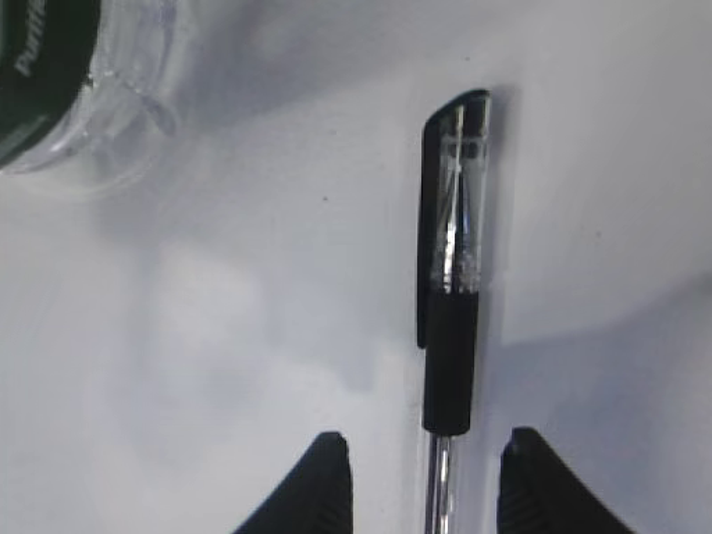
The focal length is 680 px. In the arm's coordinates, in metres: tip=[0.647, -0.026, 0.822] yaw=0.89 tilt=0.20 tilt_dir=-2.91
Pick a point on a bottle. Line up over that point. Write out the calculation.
Bottle: pixel (71, 68)
Spot straight below the gripper: (434, 402)
Error right in the image ≈ -0.056 m
Error up in the image ≈ 0.064 m
Image right, in the arm's axes = (cos(yaw), sin(yaw)) = (cos(0.89), sin(0.89)) = (0.629, 0.777)
Image up, in the arm's axes = (-sin(yaw), cos(yaw)) = (-0.777, 0.629)
Move = error right · image right + error up · image up = -0.056 · (0.629, 0.777) + 0.064 · (-0.777, 0.629) = (-0.085, -0.003) m
New position = tip + move = (0.647, -0.026) + (-0.085, -0.003) = (0.562, -0.029) m
Length of the move = √((-0.085)² + (-0.003)²) = 0.085 m
Lined up to begin with (within 0.02 m)? 0.085 ≥ 0.02, so no
